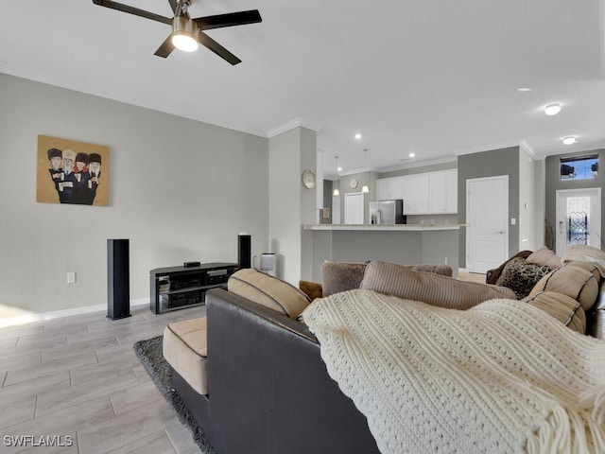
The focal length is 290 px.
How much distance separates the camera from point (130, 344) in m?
2.51

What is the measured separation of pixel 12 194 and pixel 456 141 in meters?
6.55

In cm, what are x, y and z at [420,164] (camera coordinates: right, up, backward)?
(298, 159, -735)

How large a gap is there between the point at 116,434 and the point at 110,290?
216cm

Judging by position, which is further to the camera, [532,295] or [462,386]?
[532,295]

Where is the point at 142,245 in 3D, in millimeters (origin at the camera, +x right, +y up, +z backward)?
(-2060, -237, -3734)

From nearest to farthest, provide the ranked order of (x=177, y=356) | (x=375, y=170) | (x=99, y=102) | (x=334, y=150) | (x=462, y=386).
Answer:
(x=462, y=386) → (x=177, y=356) → (x=99, y=102) → (x=334, y=150) → (x=375, y=170)

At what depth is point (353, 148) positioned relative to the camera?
6039 millimetres

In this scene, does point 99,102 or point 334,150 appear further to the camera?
point 334,150

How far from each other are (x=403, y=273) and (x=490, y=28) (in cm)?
257

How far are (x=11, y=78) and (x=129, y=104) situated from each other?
1.05 meters

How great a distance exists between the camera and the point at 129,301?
11.5 feet

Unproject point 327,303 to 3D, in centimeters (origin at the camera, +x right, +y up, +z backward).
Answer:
(7, -22, -85)

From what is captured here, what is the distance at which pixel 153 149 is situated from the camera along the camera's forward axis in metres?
3.85

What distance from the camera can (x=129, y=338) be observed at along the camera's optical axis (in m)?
2.66

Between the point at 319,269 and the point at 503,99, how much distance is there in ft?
10.9

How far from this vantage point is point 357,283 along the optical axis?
4.36 ft

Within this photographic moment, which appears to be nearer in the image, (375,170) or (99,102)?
(99,102)

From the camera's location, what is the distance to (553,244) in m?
6.64

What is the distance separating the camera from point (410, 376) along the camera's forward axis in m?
0.57

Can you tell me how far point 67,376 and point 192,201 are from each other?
261 cm

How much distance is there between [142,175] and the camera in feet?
12.3

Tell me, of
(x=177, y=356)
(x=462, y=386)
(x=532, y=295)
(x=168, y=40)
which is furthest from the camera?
(x=168, y=40)
